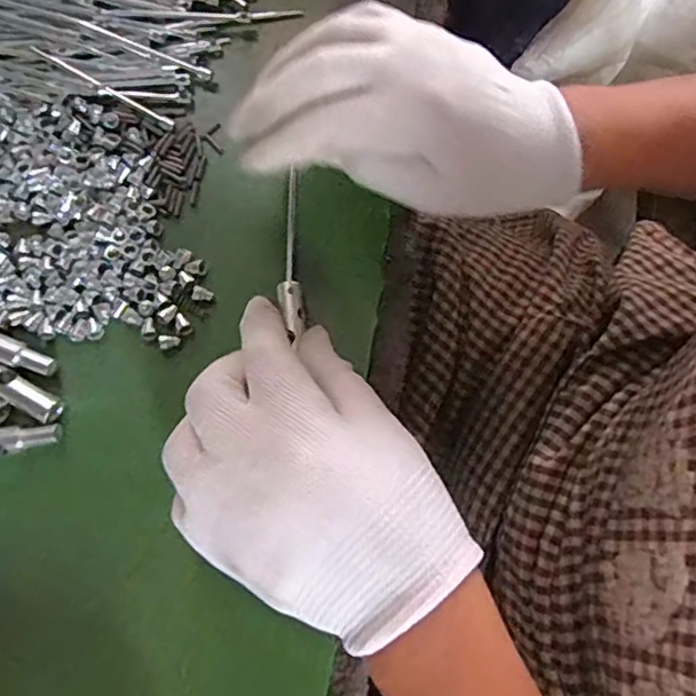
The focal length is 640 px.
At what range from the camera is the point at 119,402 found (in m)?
0.307

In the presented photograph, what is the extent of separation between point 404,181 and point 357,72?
4.8 centimetres

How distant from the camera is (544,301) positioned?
42.5 centimetres

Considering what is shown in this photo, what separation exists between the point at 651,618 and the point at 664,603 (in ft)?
0.033

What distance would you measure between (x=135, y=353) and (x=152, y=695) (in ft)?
0.453

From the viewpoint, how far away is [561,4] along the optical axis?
15.94 inches

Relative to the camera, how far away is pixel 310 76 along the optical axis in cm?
24.8

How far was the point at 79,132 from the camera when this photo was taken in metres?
0.321

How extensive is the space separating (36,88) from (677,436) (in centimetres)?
34.8

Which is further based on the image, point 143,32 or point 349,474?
point 143,32

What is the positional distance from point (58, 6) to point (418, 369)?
0.991 feet

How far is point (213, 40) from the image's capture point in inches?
13.07

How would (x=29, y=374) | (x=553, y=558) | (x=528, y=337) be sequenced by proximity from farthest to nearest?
(x=528, y=337)
(x=553, y=558)
(x=29, y=374)

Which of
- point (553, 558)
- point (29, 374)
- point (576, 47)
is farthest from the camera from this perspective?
point (576, 47)

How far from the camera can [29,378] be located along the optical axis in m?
0.303

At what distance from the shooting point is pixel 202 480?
25.3cm

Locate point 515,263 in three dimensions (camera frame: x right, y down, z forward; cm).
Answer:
(11.9, -6.1, 44.7)

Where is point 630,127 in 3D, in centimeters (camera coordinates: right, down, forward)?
(12.4, -9.7, 26.7)

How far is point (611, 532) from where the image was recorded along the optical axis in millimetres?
296

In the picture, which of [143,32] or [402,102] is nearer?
[402,102]

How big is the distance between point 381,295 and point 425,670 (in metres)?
0.153

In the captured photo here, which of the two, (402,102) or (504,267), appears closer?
(402,102)

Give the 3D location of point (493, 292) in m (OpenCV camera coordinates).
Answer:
(0.100, -0.040, 0.435)
